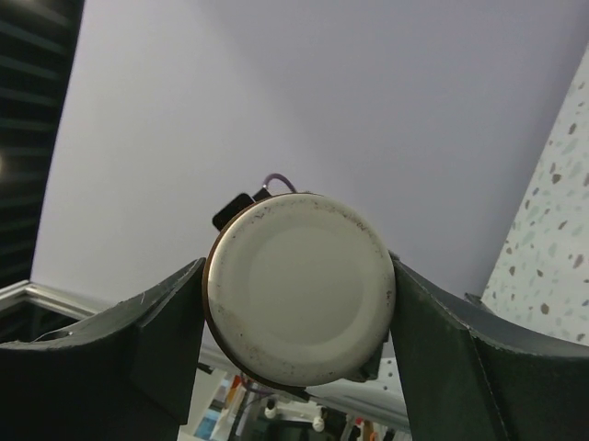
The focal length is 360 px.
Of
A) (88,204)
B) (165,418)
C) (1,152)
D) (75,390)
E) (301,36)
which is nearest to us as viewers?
(75,390)

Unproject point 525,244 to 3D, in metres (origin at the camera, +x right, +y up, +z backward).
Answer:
(0.369, -0.031, -0.592)

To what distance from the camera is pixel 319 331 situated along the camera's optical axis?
0.388 feet

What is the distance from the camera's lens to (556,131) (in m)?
0.60

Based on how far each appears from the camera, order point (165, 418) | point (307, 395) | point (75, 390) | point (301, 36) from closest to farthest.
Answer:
point (75, 390) → point (165, 418) → point (307, 395) → point (301, 36)

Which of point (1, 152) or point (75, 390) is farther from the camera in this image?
point (1, 152)

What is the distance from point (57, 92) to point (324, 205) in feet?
8.23

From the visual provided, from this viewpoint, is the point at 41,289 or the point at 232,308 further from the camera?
the point at 41,289

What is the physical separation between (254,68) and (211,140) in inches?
6.32

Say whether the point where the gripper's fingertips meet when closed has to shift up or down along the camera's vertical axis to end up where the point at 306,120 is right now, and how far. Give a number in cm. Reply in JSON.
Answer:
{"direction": "up", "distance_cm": 22.0}

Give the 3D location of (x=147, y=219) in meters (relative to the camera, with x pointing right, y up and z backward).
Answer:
(-0.324, 0.015, -0.758)

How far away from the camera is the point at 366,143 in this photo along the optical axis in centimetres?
69.0

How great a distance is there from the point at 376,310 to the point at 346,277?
0.049 ft

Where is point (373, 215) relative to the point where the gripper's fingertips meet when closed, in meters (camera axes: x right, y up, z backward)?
(0.141, 0.039, -0.563)

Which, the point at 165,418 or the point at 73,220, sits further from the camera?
the point at 73,220

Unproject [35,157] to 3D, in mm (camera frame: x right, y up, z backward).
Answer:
(-1542, 397, -2070)

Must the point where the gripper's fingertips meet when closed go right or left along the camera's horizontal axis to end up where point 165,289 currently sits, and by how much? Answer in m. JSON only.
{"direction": "left", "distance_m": 0.040}

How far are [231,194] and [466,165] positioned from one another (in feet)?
1.50

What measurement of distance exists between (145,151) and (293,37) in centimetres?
36.6

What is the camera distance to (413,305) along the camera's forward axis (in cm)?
11.0

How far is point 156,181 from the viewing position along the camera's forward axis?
2.432 feet

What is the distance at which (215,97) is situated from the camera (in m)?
0.70

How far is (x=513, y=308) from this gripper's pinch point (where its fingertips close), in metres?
0.55

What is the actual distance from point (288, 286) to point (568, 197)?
565mm

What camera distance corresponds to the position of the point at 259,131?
0.70 meters

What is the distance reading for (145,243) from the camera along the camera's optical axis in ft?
2.52

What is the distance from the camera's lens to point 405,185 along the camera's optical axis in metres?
0.70
